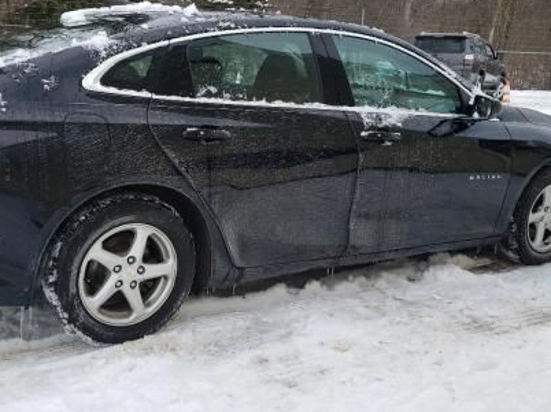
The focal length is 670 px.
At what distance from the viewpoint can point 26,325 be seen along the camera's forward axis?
3333 millimetres

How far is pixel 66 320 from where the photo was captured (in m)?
3.01

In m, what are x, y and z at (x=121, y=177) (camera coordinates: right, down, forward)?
(-0.69, -0.13, 2.98)

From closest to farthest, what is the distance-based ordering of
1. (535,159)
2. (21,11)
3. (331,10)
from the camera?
(535,159)
(21,11)
(331,10)

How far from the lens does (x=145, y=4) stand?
3815mm

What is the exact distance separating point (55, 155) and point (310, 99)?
1407 millimetres

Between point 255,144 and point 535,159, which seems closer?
point 255,144

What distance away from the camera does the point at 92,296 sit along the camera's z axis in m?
3.07

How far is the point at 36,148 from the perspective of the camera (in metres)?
2.78

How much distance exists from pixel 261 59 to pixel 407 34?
22487mm

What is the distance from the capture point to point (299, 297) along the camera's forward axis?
3.93 metres

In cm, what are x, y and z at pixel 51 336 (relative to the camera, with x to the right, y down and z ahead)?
(-111, 65, 326)

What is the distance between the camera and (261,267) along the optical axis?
3554mm

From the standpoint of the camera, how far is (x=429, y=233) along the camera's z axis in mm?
4155

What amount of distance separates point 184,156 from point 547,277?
8.81ft

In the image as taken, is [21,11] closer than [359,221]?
No

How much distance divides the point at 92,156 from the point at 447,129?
220 centimetres

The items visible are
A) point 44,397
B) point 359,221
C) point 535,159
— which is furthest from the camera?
point 535,159

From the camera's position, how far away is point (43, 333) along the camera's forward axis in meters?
3.28

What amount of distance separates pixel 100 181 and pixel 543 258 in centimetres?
324

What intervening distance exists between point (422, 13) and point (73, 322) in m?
28.6

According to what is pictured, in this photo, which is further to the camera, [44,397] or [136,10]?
[136,10]

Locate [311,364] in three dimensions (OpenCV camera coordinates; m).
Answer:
(0.16, 0.73, 3.13)
